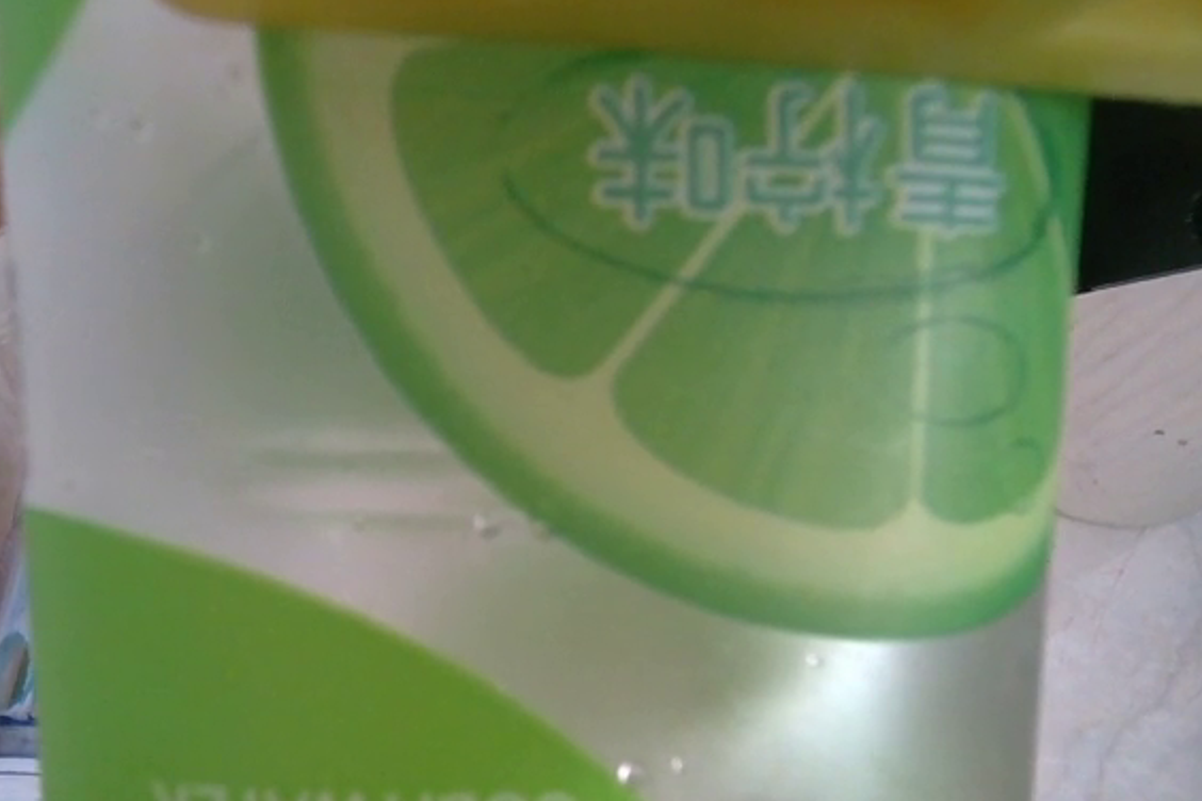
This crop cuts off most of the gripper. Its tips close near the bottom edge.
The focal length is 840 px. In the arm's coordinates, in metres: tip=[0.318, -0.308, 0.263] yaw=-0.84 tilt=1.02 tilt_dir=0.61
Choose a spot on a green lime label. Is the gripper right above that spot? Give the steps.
Green lime label: at (729, 316)
Where the gripper would land: (523, 796)
Gap right in the picture ≈ 0.001 m
Gap up in the picture ≈ 0.016 m
Picture right, in the arm's axes = (cos(yaw), sin(yaw)) = (cos(-0.84), sin(-0.84)) = (0.667, -0.745)
Picture up, in the arm's axes = (-sin(yaw), cos(yaw)) = (0.745, 0.667)
Move = gap right × picture right + gap up × picture up = 0.001 × (0.667, -0.745) + 0.016 × (0.745, 0.667) = (0.013, 0.010) m
Goal = tip + move = (0.318, -0.308) + (0.013, 0.010) = (0.331, -0.298) m
Length of the move = √(0.013² + 0.010²) = 0.016 m
Lined up (within 0.02 m)? 0.016 < 0.02, so yes
